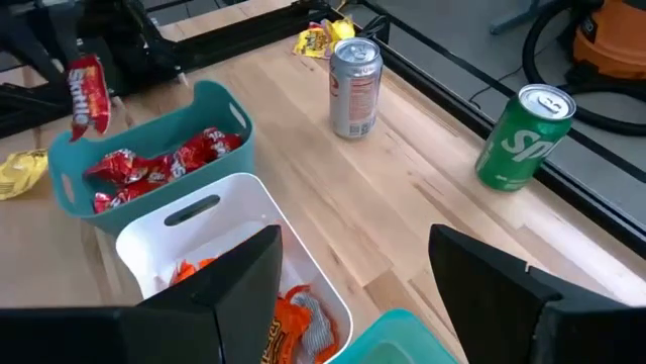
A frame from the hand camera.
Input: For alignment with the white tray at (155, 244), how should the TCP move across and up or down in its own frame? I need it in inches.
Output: Move the gripper 7.2 inches left and 4.5 inches down.
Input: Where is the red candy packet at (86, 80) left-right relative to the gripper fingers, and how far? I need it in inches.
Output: Looks like 9.3 inches left.
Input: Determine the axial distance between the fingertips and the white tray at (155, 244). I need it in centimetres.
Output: Estimated 18.3 centimetres.
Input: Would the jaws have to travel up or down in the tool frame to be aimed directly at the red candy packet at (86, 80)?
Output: Move the gripper up.
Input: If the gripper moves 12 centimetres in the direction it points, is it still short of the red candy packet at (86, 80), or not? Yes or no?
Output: Yes.
